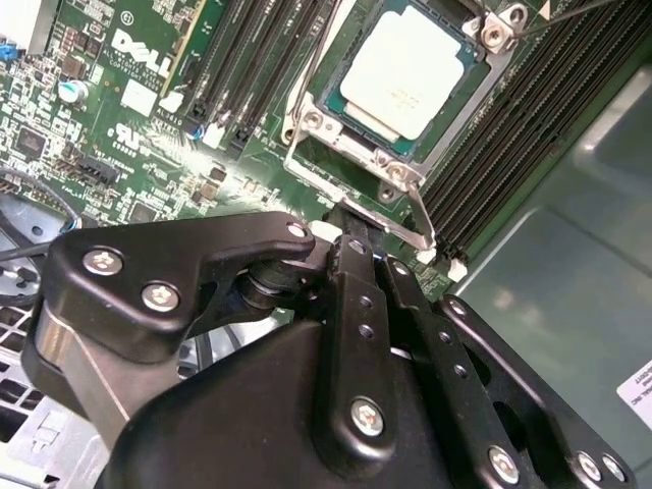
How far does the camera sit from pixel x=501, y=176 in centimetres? 20.2 cm
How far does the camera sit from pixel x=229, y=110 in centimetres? 18.2 cm
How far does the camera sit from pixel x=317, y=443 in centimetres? 6.1 cm
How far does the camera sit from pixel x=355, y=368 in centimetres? 7.1 cm
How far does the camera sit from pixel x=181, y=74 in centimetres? 15.8 cm
